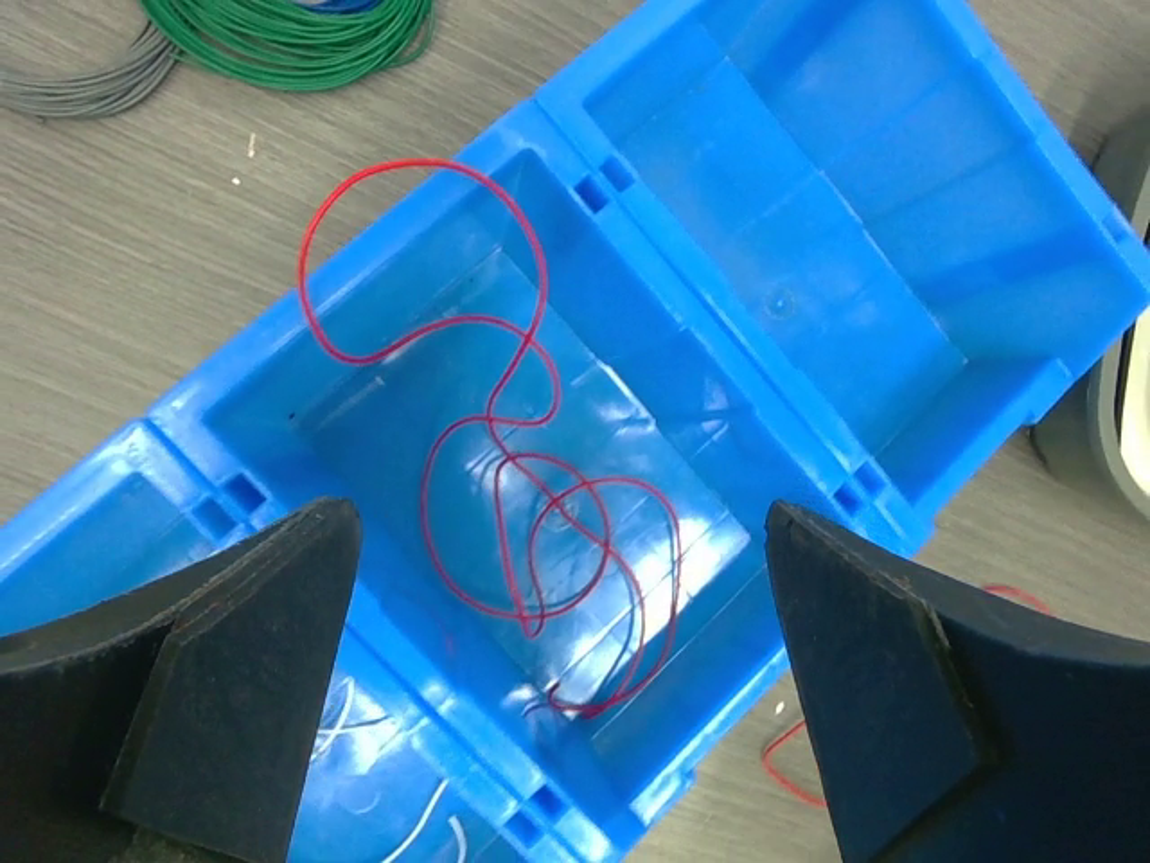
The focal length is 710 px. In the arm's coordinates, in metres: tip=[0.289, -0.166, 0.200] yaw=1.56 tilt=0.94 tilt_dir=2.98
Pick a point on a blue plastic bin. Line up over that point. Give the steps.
Blue plastic bin: at (840, 265)
Where the gripper would land: (485, 492)
Gap right in the image ≈ 0.179 m
Gap up in the image ≈ 0.113 m
Image right, in the arm's axes = (cos(yaw), sin(yaw)) = (cos(1.56), sin(1.56)) = (0.011, 1.000)
Image up, in the arm's axes = (-sin(yaw), cos(yaw)) = (-1.000, 0.011)
Move = gap right · image right + gap up · image up = 0.179 · (0.011, 1.000) + 0.113 · (-1.000, 0.011) = (-0.111, 0.180) m
Target = tip + move = (0.289, -0.166) + (-0.111, 0.180) = (0.178, 0.014) m
Length of the move = √((-0.111)² + 0.180²) = 0.211 m
Lined up before the move (within 0.02 m)? 0.211 ≥ 0.02, so no
